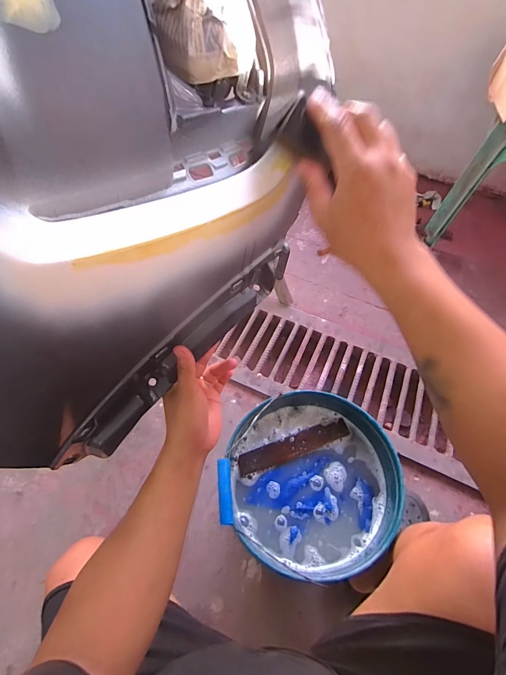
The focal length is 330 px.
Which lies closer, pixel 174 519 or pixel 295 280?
pixel 174 519

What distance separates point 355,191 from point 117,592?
1.490ft

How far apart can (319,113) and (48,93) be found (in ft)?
0.684

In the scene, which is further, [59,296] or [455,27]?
[455,27]

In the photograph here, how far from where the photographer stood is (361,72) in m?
1.442

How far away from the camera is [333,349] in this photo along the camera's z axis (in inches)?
41.53

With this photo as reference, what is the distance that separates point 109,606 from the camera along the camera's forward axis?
336 mm

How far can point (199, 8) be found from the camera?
0.263 metres

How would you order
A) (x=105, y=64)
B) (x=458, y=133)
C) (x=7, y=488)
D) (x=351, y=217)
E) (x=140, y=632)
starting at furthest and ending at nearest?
(x=458, y=133) > (x=7, y=488) > (x=140, y=632) > (x=351, y=217) > (x=105, y=64)

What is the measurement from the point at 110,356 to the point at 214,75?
288 millimetres

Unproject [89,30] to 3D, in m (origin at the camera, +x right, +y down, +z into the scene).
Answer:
(-0.106, -0.199, 0.217)

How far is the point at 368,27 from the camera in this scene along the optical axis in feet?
4.331

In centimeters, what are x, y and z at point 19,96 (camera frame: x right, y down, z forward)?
(-13.9, -14.3, 19.9)

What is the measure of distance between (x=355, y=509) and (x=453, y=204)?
3.665 ft

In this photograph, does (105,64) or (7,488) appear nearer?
(105,64)

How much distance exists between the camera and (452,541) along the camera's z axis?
39.6 cm

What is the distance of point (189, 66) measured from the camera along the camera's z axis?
0.961 ft

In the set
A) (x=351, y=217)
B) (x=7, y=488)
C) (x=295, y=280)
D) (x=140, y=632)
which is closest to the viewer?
(x=351, y=217)

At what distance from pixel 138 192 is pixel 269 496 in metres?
0.555

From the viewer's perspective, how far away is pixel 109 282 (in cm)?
26.8

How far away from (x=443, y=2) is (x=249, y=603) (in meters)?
1.993

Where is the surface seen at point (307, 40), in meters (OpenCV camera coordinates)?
(0.052, -0.286, 0.321)

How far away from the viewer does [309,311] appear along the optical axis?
113.8cm
